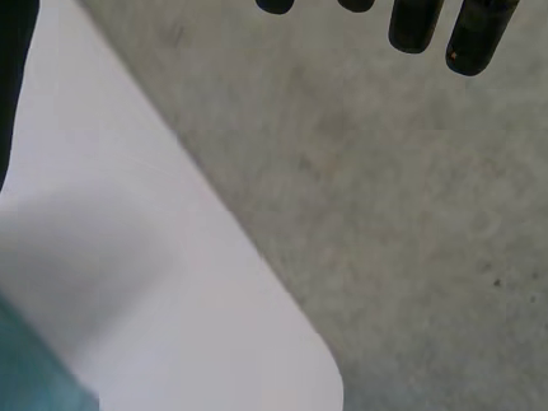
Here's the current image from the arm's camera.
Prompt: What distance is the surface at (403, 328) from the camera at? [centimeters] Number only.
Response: 60.6

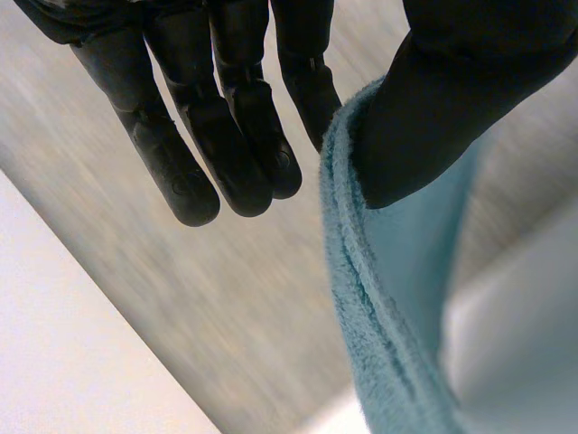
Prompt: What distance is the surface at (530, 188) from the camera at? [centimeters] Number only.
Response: 59.7

